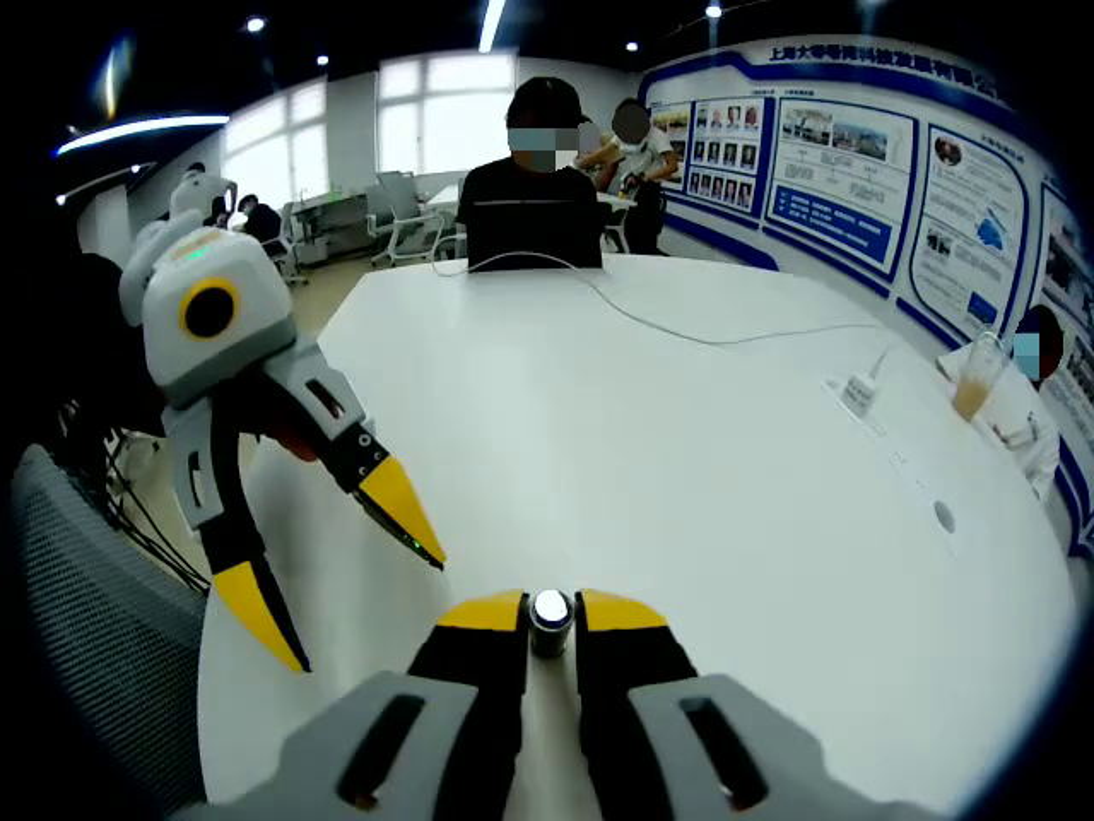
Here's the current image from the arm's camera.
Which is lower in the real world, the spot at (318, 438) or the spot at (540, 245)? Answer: The spot at (540, 245)
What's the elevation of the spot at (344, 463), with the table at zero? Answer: 76 millimetres
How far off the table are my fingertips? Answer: 43 millimetres
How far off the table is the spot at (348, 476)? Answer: 73 millimetres
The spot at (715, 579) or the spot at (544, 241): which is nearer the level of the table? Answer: The spot at (715, 579)
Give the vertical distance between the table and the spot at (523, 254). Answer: 28 millimetres
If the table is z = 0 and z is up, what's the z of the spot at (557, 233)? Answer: 63 millimetres
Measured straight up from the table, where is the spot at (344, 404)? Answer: 86 millimetres
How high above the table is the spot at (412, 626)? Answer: 0 millimetres
